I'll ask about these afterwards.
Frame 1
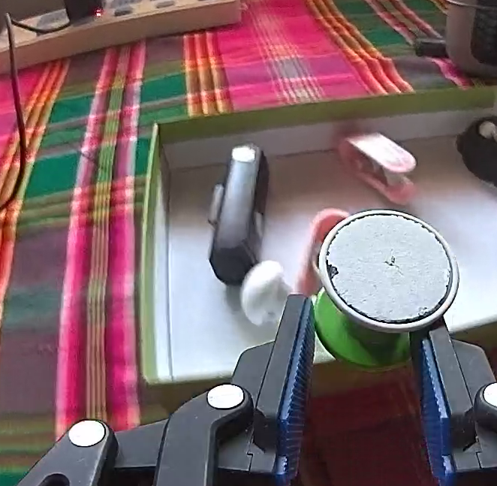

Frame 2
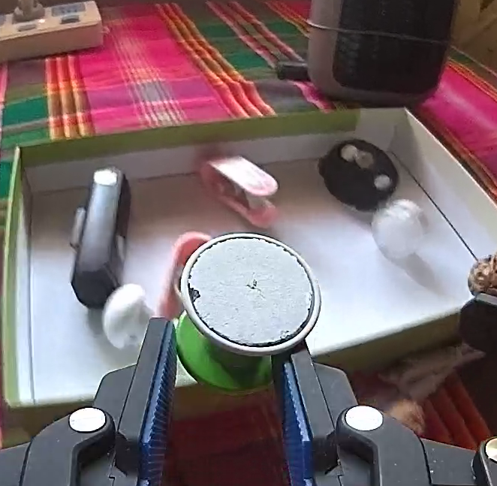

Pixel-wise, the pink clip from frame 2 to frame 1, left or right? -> right
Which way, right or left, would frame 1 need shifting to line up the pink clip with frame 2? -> left
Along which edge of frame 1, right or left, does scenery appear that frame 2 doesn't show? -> left
